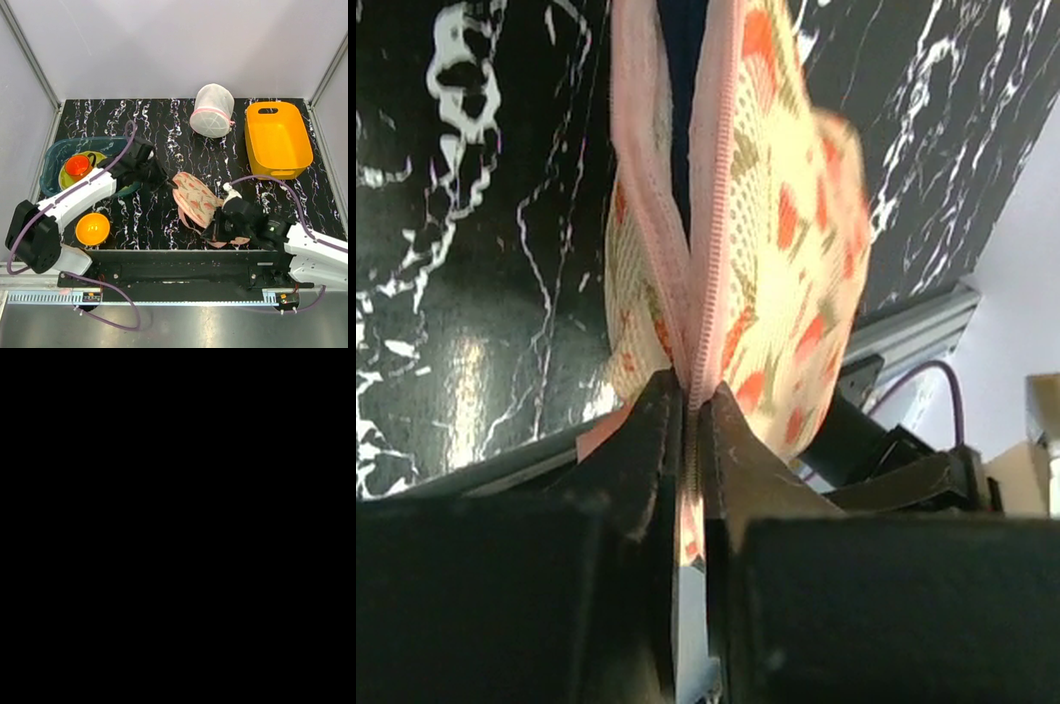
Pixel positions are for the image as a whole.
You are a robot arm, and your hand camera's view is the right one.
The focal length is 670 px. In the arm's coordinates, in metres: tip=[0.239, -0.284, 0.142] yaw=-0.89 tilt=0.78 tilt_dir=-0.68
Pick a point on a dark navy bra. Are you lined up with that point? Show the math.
Dark navy bra: at (678, 71)
Going straight down, the gripper lands at: (421, 160)
Offset right in the image ~ 0.029 m
Offset up in the image ~ 0.053 m
Image right, in the arm's axes = (cos(yaw), sin(yaw)) = (cos(-0.89), sin(-0.89)) = (0.629, -0.777)
Image up, in the arm's axes = (-sin(yaw), cos(yaw)) = (0.777, 0.629)
Move = offset right * image right + offset up * image up = 0.029 * (0.629, -0.777) + 0.053 * (0.777, 0.629) = (0.059, 0.011) m
Target = tip + move = (0.239, -0.284) + (0.059, 0.011) = (0.298, -0.273) m
Length of the move = sqrt(0.059**2 + 0.011**2) = 0.060 m
Lined up (within 0.02 m)? 0.060 >= 0.02, so no
